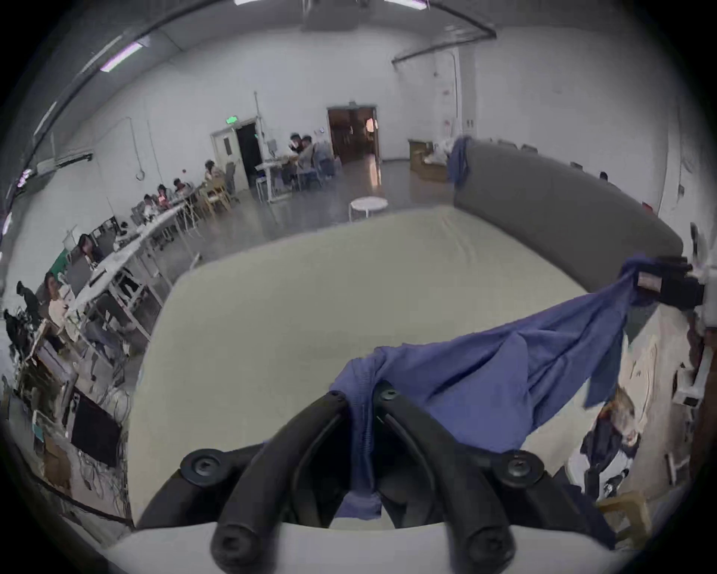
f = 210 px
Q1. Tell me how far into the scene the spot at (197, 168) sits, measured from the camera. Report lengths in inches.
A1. 174.8

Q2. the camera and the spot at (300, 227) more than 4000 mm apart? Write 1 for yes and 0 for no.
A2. 0

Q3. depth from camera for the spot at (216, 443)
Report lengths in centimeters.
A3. 37.6

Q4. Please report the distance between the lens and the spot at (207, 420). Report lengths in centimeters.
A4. 42.4

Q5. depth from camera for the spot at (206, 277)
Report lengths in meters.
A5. 0.996

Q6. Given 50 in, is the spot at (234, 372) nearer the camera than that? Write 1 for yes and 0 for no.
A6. 1

